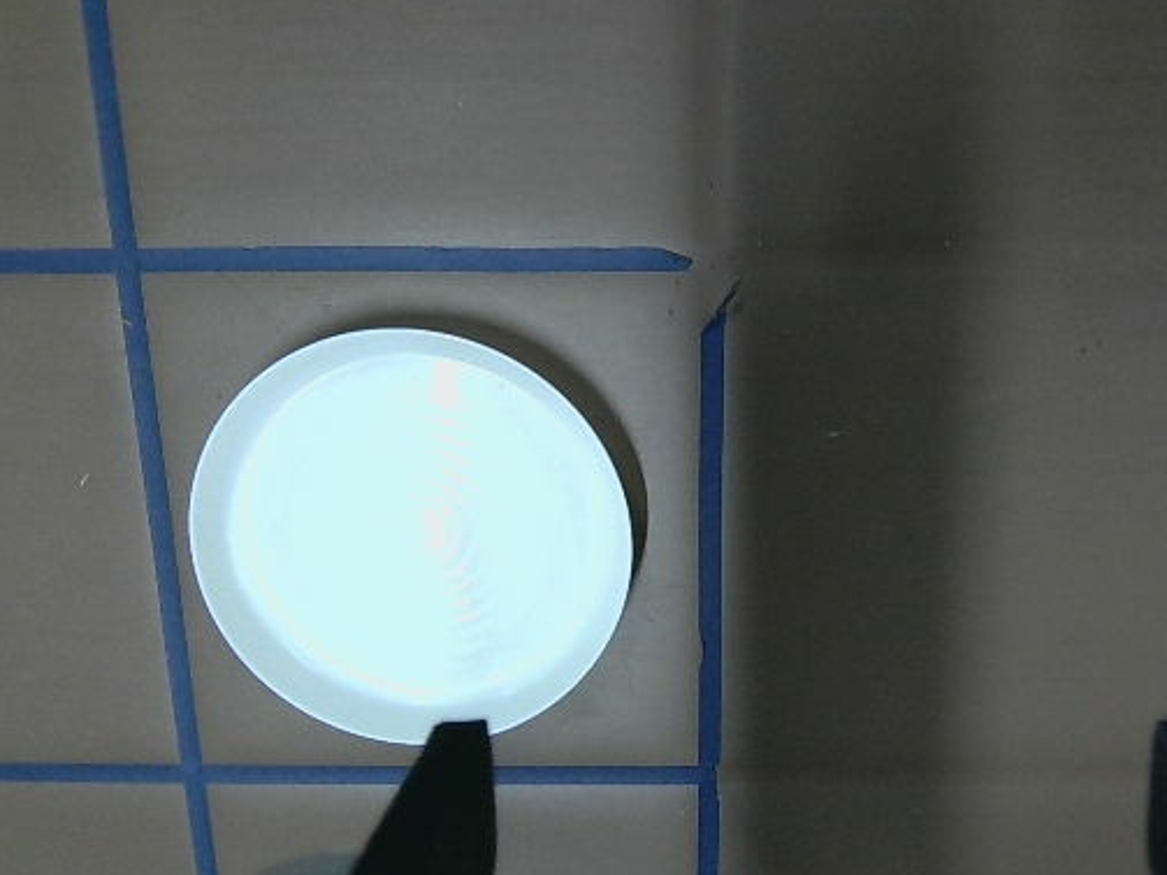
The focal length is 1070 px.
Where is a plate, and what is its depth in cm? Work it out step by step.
Position in the image: (411, 521)
Opposite edges: (195, 564), (625, 503)
Apparent span = sqrt((625 - 195)**2 + (564 - 503)**2) = 434 px
Real span ~ 18.6 cm
Distance = focal length * real span / apparent span = 1070 * 18.6 / 434 = 45.9 cm
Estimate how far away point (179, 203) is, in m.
0.429
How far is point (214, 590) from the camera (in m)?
0.460
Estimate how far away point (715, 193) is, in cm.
42.6
